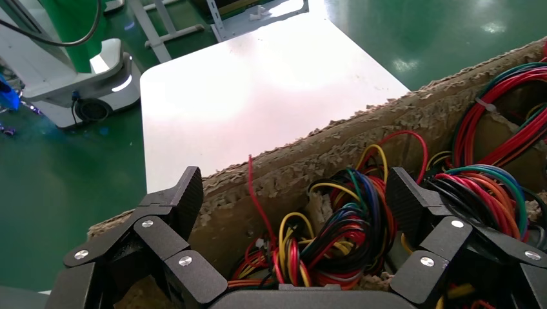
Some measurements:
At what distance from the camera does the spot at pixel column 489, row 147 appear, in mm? Approx. 221 millimetres.
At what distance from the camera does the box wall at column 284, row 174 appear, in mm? Approx. 200 millimetres.
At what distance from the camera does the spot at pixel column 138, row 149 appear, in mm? Approx. 1664 millimetres.
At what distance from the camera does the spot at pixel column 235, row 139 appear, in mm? Approx. 598 millimetres.
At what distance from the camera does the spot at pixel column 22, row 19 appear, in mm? Approx. 1413 millimetres.
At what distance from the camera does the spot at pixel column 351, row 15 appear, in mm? Approx. 1982 millimetres.
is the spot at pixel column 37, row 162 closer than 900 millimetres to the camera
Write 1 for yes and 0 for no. 0
